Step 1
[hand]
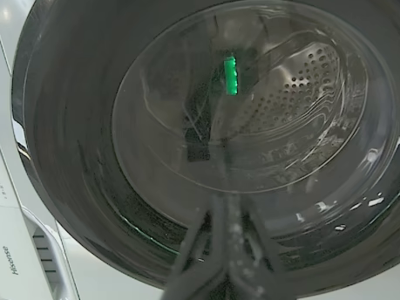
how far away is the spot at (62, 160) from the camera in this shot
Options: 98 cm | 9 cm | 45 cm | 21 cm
45 cm

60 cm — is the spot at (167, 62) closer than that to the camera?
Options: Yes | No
Yes

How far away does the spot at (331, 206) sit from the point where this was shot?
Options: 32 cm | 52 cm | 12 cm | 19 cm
52 cm

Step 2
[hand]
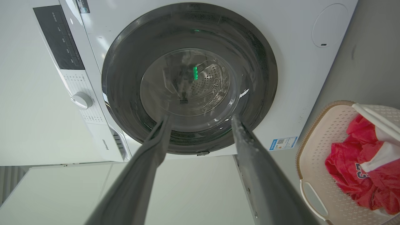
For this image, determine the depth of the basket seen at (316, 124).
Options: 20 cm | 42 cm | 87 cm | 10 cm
42 cm

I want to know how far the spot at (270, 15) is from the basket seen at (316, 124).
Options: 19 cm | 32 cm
32 cm

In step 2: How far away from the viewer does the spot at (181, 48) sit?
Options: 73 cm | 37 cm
37 cm

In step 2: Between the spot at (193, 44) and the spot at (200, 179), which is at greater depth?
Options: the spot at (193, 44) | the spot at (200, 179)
the spot at (200, 179)

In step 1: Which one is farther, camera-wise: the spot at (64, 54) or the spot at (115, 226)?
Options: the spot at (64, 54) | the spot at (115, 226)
the spot at (115, 226)

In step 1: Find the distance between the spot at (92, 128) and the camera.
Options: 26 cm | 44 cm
44 cm

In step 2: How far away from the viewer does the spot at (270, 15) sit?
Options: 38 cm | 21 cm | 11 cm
38 cm

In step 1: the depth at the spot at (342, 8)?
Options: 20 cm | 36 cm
36 cm

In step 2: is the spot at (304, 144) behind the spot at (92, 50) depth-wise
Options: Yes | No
Yes

